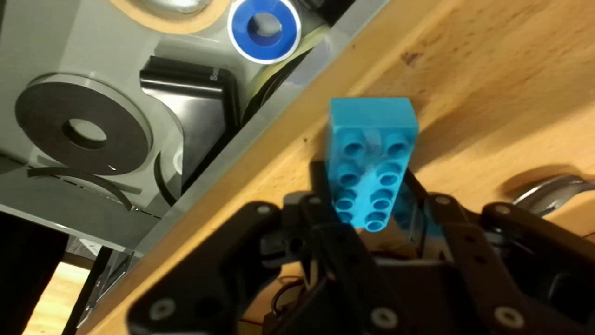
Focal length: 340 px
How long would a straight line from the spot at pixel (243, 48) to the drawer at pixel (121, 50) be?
11.7cm.
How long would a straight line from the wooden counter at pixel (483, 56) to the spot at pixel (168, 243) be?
26.7cm.
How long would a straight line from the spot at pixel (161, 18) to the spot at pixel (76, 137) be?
18.6cm.
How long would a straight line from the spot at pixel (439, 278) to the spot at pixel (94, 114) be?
37.4cm.
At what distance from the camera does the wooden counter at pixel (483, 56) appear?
14.3cm.
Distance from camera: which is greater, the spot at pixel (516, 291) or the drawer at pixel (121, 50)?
The drawer at pixel (121, 50).
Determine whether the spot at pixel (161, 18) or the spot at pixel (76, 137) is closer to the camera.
The spot at pixel (161, 18).
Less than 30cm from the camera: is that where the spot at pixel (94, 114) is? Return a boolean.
False
